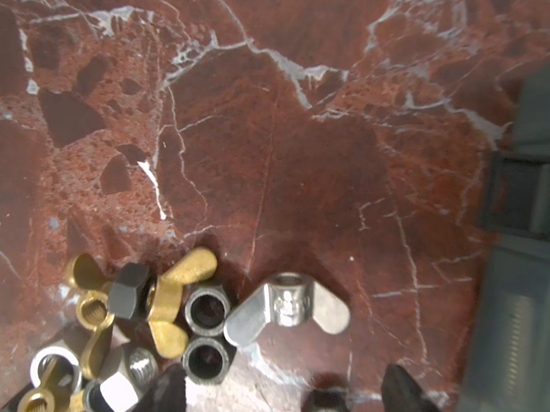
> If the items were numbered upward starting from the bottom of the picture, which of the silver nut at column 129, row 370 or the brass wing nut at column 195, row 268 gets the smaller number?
The silver nut
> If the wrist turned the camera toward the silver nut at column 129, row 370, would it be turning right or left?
Left
